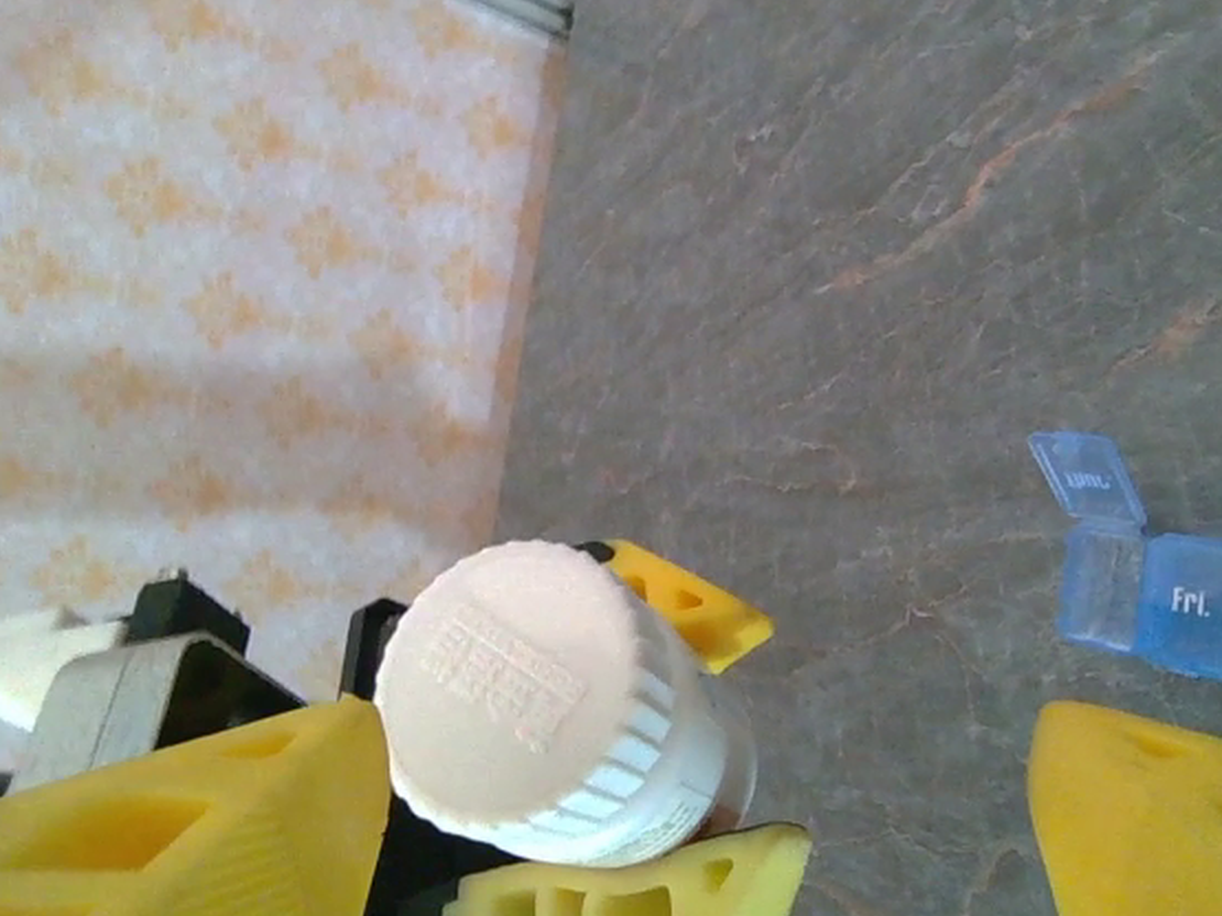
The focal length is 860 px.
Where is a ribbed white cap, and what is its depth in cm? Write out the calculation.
Pixel: (525, 685)
Edge pixels: (429, 817), (618, 581)
Size in pixels = √((618 − 429)² + (817 − 581)²) = 302 px
Physical size ≈ 3.9 cm
Depth = focal length × physical size / size in pixels = 860 × 3.9 / 302 = 11.1 cm
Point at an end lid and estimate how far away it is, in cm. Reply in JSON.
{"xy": [1082, 465], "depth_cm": 26.7}
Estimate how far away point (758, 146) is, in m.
0.498
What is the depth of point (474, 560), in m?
0.129
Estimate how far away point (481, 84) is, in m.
0.782
